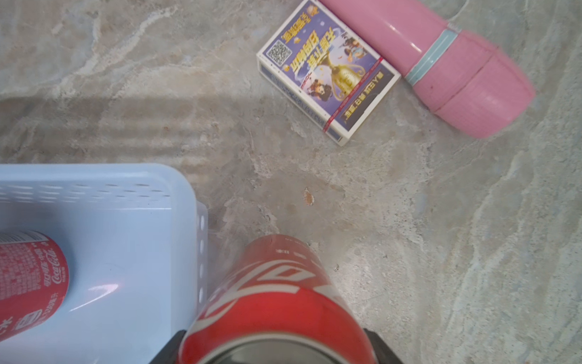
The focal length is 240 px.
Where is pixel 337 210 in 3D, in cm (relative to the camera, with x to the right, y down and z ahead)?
(3.5, 2.1, 18.7)

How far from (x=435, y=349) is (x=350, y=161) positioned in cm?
14.6

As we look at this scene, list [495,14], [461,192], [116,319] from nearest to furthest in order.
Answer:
[116,319], [461,192], [495,14]

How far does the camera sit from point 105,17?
0.645 feet

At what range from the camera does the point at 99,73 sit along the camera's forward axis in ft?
0.620

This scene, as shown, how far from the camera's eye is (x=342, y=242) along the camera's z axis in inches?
7.22

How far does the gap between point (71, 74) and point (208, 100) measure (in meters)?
0.112

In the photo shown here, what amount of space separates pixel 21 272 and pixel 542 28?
411 millimetres

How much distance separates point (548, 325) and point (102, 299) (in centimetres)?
33.5

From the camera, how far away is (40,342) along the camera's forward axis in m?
0.153

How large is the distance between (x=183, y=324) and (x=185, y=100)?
156 millimetres

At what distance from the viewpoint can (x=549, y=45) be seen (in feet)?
0.729

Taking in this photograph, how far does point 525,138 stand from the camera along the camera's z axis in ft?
0.683

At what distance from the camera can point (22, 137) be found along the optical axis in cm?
17.7

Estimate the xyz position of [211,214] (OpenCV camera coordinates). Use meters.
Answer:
(-0.062, 0.024, 0.179)

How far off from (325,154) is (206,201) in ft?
0.323

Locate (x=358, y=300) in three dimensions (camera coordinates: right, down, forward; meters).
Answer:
(0.050, 0.084, 0.178)

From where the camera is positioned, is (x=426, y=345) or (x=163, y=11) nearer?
(x=426, y=345)

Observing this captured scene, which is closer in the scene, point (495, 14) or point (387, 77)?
point (387, 77)

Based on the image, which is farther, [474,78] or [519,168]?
[519,168]

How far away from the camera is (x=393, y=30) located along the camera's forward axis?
0.179 m

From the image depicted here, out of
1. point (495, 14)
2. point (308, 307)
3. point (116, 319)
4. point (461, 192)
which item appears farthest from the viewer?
point (495, 14)

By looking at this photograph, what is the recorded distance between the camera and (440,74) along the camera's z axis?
17.2 centimetres
